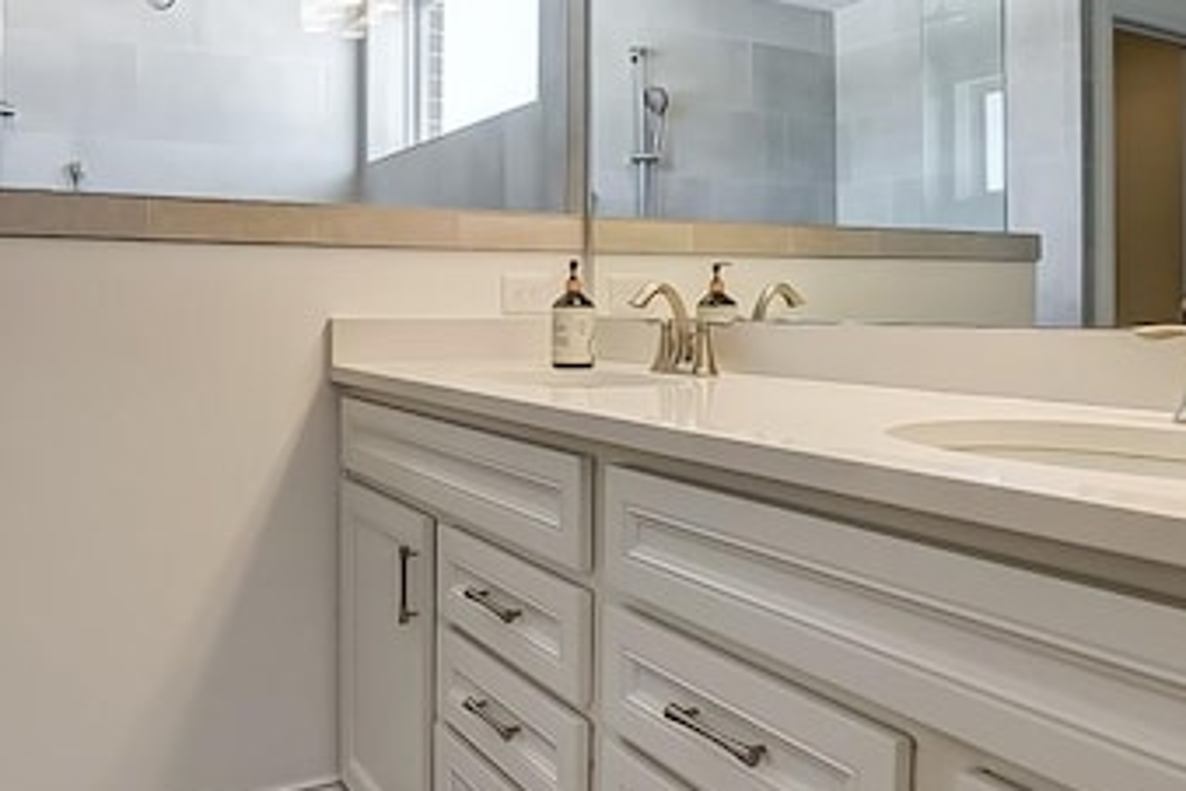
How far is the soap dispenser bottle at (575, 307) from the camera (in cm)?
187.8
